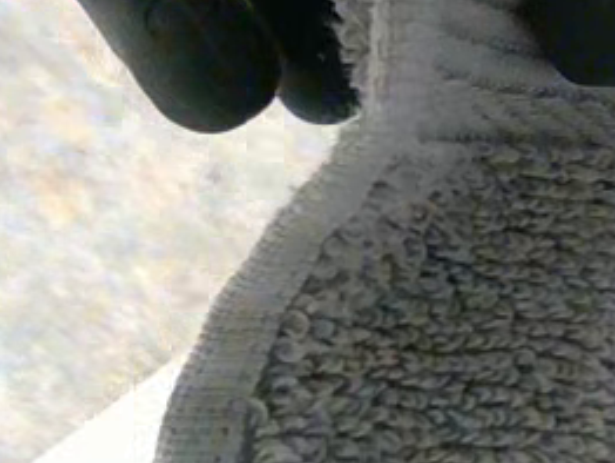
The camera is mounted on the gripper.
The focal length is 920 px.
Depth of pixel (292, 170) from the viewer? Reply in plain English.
The range from the camera to pixel (292, 170) is 74.0 centimetres.
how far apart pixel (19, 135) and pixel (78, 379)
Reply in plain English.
The vector from pixel (19, 135) to pixel (78, 379) has a length of 18.7 centimetres.
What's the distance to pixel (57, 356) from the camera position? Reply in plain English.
In this image, the depth of pixel (57, 356) is roughly 73.4 centimetres.
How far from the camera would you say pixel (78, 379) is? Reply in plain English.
Pixel (78, 379) appears at a camera distance of 74.1 centimetres.
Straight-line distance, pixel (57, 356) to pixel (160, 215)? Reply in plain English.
The straight-line distance between pixel (57, 356) and pixel (160, 215) is 12.6 centimetres.
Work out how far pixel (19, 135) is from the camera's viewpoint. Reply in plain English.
Pixel (19, 135) sits 69.7 centimetres from the camera.
